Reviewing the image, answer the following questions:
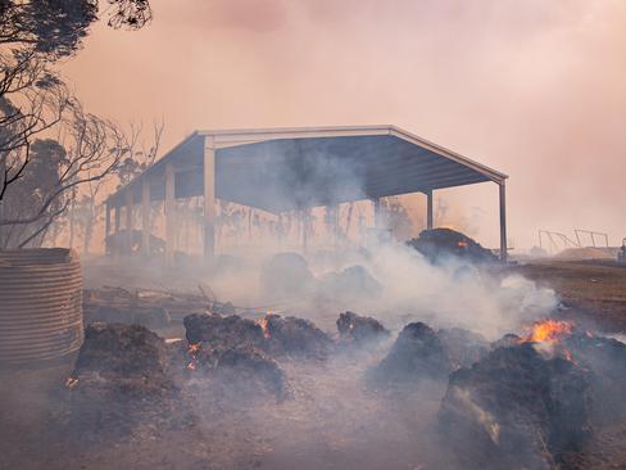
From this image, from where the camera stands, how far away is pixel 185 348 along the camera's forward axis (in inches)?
237

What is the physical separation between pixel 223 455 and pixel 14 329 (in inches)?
152

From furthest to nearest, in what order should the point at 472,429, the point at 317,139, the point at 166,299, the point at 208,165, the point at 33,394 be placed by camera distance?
1. the point at 317,139
2. the point at 208,165
3. the point at 166,299
4. the point at 33,394
5. the point at 472,429

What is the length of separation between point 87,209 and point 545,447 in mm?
74821

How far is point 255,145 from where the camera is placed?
15568 millimetres

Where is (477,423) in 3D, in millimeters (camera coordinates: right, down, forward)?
(1561, 1778, 3812)

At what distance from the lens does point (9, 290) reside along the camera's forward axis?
559 centimetres

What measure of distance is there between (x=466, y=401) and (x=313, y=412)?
5.45ft

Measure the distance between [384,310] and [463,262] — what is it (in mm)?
9078

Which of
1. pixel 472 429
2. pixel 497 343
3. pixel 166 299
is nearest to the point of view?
pixel 472 429

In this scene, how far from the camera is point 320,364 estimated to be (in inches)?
244

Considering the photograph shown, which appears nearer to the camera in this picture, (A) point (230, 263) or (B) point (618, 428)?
(B) point (618, 428)

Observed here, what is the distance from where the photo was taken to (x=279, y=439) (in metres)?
4.00

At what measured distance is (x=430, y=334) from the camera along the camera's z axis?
589 centimetres

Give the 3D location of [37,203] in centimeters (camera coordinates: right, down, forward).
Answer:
(-1061, -122, 1591)

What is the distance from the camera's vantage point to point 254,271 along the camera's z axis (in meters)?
16.3

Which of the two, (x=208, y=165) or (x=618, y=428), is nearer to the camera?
(x=618, y=428)

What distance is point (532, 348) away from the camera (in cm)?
454

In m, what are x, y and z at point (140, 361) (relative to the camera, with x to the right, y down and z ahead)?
(-2.12, 1.55, 5.05)

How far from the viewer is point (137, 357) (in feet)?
16.7

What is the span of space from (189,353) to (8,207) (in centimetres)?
1354

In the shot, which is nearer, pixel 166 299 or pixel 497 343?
pixel 497 343

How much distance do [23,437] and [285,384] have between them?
2.67 m
